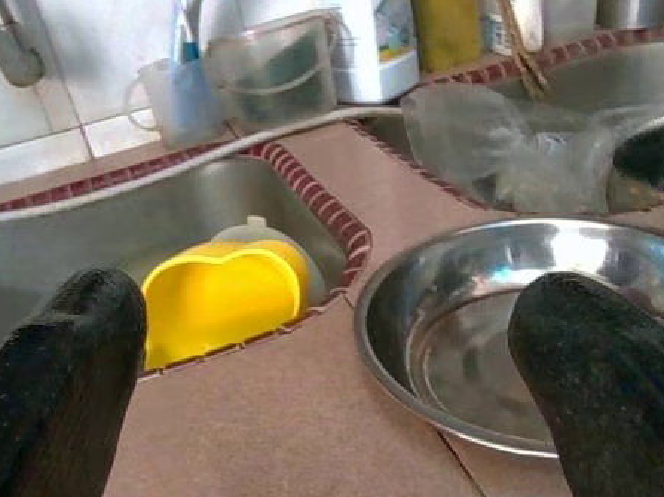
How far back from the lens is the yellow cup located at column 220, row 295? Approximately 35.3 centimeters.
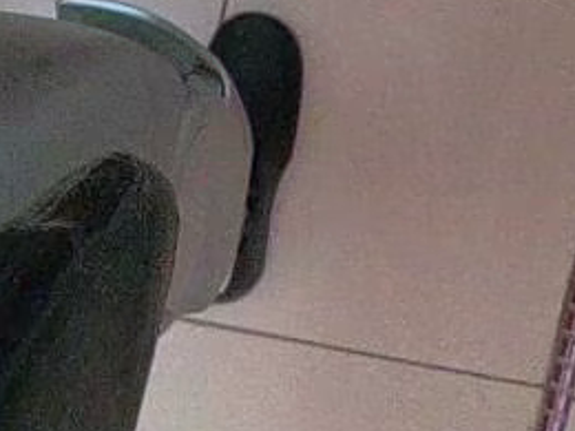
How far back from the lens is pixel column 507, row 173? Approximately 62.3 centimeters.
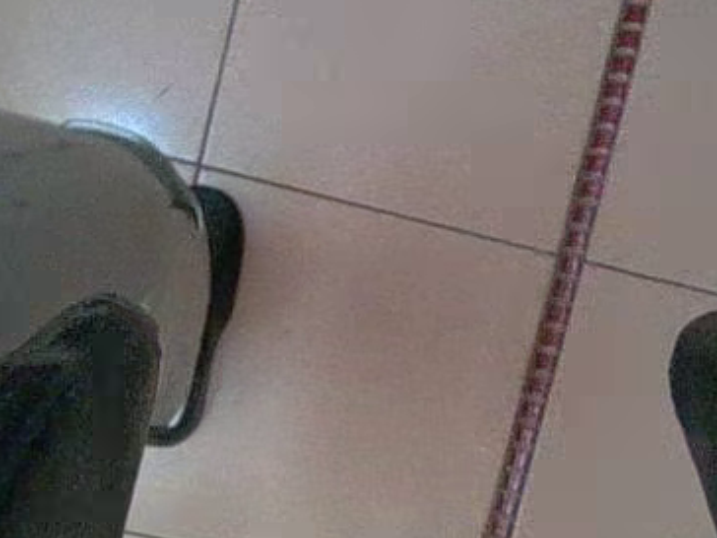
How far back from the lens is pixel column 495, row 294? Approximately 63.3 centimeters.
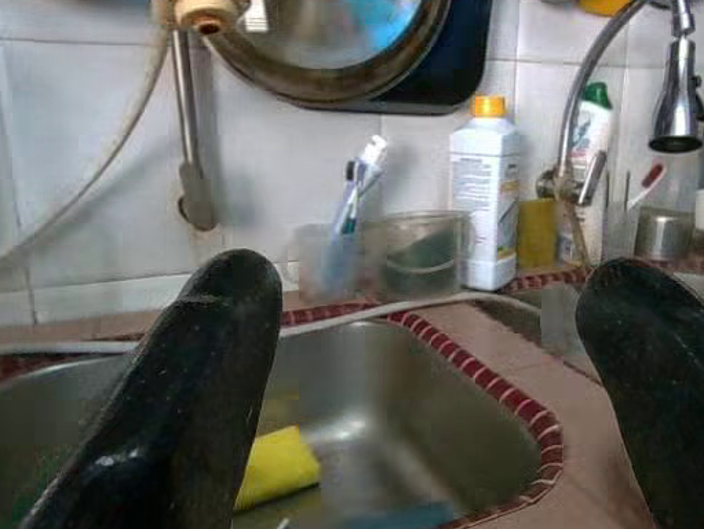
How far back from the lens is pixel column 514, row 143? Approximately 60.4 centimeters.
